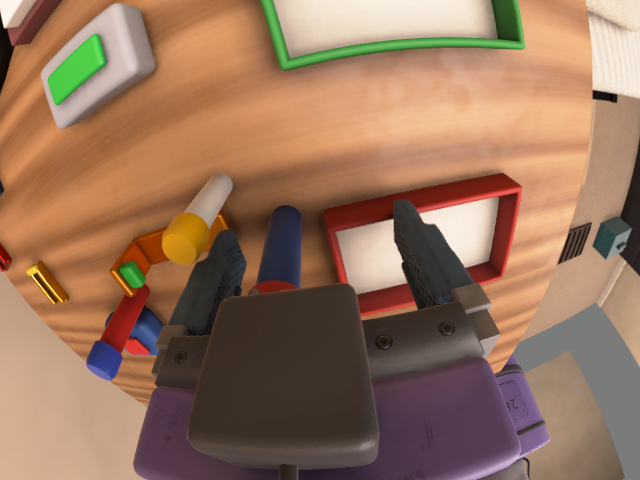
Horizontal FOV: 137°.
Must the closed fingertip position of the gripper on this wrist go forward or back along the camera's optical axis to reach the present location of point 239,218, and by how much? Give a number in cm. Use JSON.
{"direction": "forward", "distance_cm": 2.1}

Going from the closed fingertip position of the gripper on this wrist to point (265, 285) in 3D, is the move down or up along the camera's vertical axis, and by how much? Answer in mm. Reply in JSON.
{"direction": "down", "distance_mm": 23}

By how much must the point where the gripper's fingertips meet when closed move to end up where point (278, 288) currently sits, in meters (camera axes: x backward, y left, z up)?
(0.050, 0.014, -0.024)

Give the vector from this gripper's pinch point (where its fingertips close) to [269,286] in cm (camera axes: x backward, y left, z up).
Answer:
(4.9, 1.8, -2.3)

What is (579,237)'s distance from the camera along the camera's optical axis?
55.43 inches

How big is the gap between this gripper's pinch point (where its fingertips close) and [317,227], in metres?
0.028

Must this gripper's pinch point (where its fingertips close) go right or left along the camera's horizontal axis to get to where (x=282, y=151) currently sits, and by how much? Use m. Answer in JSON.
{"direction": "left", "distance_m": 0.020}

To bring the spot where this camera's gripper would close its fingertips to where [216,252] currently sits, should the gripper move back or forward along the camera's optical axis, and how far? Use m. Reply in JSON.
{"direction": "back", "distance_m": 0.024}

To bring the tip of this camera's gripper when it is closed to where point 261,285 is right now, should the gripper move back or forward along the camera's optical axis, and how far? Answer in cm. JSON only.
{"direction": "back", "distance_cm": 4.7}

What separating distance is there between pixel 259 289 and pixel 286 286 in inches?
0.45

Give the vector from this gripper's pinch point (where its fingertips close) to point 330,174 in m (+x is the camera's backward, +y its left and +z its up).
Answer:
(-0.006, -0.010, 0.038)

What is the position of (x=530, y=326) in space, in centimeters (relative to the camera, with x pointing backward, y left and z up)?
(-210.7, -223.3, -91.8)

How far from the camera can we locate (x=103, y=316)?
0.246 m

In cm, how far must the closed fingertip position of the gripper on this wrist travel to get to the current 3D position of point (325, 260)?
5.0

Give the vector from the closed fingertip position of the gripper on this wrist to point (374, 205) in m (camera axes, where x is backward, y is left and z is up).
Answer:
(-0.006, -0.037, 0.018)

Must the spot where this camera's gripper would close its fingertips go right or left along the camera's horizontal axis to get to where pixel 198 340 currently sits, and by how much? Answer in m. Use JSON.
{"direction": "left", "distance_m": 0.036}

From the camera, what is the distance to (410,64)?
4.89 inches

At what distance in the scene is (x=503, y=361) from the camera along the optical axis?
35.9 cm
